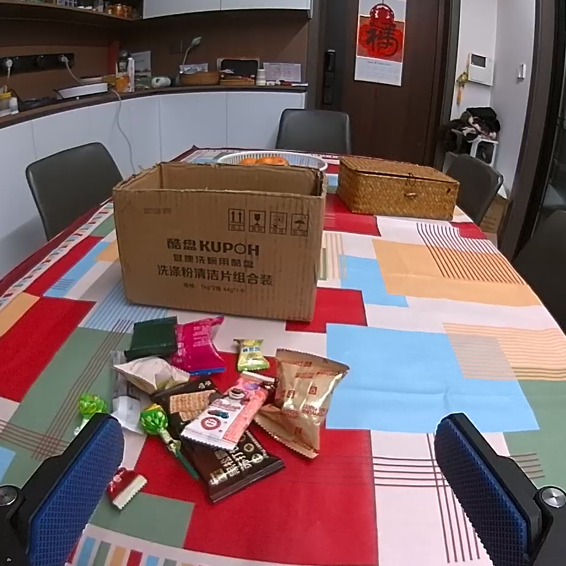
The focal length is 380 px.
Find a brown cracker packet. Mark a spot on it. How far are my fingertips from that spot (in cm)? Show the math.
Where the fingertips would meet: at (283, 407), depth ≈ 12.9 cm
Brown cracker packet: at (306, 377), depth ≈ 30.5 cm
Ahead = object depth - fingertip depth = 30.5 - 12.9 = 17.6 cm
Right of the fingertips ≈ 2.0 cm
Down from the fingertips ≈ 2.4 cm
Straight-line distance = sqrt(ahead^2 + right^2 + down^2) = sqrt(17.6^2 + 2.0^2 + 2.4^2) = 17.9 cm
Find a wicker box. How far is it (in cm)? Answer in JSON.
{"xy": [374, 186], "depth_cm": 74.7}
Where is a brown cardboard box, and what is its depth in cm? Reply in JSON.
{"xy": [211, 238], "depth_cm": 39.3}
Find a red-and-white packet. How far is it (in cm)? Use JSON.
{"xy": [224, 421], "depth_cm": 26.8}
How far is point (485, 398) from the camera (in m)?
0.343
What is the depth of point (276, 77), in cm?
211.7
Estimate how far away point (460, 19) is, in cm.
176.9
